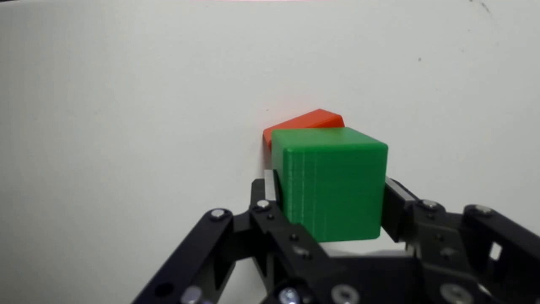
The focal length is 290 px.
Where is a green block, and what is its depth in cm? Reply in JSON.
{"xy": [329, 161], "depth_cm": 13.9}
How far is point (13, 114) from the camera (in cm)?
21.2
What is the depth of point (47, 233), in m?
0.235
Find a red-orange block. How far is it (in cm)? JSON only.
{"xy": [319, 118], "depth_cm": 19.9}
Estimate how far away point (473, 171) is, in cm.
25.4
